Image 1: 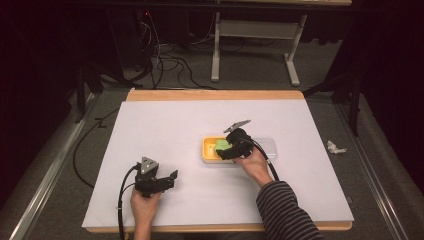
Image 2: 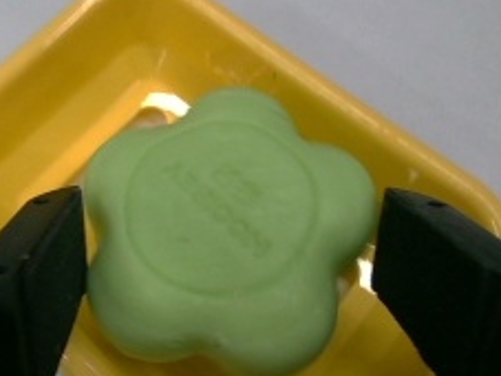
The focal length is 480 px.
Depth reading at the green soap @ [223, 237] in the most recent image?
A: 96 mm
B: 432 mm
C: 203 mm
A
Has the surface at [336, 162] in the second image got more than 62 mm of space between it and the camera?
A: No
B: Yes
B
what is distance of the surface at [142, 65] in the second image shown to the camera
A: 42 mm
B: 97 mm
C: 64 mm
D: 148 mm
D
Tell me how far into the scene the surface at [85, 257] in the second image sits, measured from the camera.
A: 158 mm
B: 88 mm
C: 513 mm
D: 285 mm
B
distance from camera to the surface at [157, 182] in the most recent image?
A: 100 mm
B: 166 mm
A
